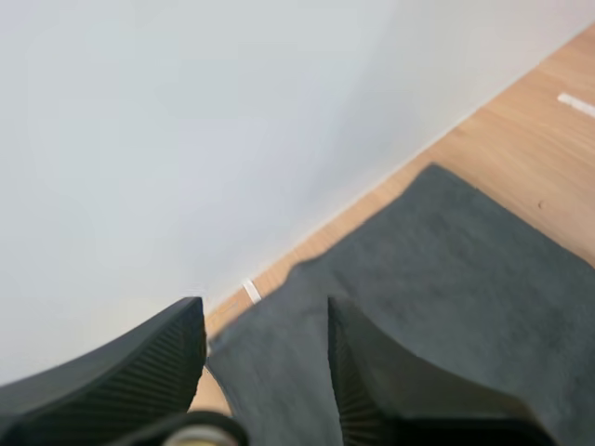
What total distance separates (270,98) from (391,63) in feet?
0.447

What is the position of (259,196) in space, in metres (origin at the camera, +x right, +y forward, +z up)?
(-0.049, 0.402, 0.028)

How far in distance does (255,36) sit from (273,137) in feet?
0.326

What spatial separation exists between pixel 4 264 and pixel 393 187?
15.17 inches

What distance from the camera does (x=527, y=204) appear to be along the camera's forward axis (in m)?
0.371

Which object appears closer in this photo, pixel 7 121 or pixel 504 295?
pixel 7 121

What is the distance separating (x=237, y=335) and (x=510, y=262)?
0.958ft

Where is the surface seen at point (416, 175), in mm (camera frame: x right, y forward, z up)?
(134, 428, 56)

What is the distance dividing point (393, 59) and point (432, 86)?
87 mm

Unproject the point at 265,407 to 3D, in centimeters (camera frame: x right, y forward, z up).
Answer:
(-3.8, 35.7, -18.4)

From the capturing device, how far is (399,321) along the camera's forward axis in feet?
1.168

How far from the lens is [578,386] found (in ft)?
0.946

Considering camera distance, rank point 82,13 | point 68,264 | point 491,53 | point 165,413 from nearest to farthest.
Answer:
1. point 165,413
2. point 82,13
3. point 68,264
4. point 491,53

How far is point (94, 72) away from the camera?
0.229 meters

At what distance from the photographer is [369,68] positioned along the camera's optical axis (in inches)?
13.75

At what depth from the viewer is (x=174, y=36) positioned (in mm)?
239

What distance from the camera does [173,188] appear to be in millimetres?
329

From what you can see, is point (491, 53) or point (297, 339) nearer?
point (297, 339)

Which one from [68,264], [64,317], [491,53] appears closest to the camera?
[68,264]

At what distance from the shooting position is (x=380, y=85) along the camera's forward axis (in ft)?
1.234

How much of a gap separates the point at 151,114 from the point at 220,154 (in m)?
0.075

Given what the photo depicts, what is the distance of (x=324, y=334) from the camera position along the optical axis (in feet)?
1.221

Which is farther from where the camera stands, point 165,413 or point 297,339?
point 297,339
